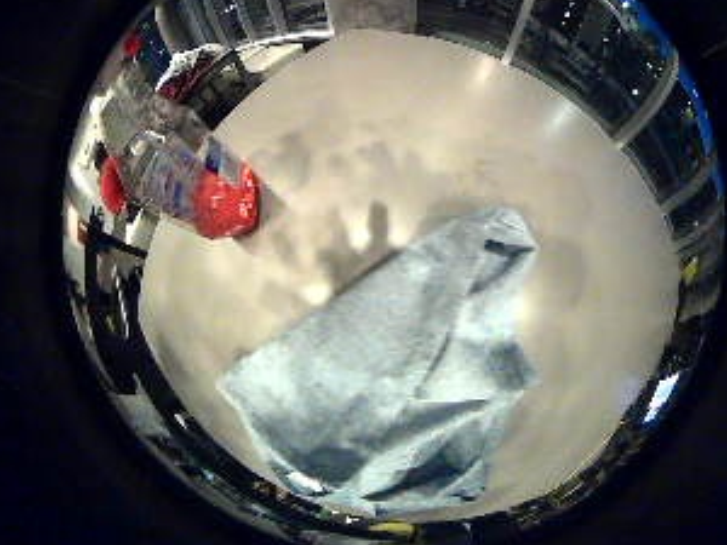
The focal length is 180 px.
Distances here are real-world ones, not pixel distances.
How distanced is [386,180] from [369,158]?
3.6 cm

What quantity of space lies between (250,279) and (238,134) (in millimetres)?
248

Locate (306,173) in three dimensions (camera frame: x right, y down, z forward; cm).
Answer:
(-6.9, -10.9, 18.7)

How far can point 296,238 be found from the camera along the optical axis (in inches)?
7.11

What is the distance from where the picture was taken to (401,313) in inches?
5.79

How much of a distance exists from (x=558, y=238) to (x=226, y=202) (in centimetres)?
36.6

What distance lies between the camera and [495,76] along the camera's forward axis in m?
0.159

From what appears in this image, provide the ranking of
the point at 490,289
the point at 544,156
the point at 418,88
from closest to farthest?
1. the point at 490,289
2. the point at 544,156
3. the point at 418,88

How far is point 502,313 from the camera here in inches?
5.20

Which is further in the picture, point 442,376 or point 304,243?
point 304,243

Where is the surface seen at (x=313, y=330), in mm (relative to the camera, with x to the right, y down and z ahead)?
(-42, 50, 155)

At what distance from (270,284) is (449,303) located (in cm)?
16.4

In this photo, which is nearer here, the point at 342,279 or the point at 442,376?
the point at 442,376

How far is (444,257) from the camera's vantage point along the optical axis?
0.136 m

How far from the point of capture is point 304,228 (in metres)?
0.180

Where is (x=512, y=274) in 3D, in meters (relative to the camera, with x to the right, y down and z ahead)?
(0.111, 0.008, 0.113)

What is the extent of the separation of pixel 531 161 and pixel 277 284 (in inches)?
13.63

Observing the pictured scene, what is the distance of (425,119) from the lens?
17.3cm

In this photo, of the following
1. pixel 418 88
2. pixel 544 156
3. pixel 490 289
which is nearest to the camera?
pixel 490 289

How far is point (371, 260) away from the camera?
16.8cm

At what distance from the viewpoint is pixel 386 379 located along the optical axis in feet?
0.466

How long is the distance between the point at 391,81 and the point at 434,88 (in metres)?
0.073

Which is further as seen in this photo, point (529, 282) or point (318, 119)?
point (318, 119)
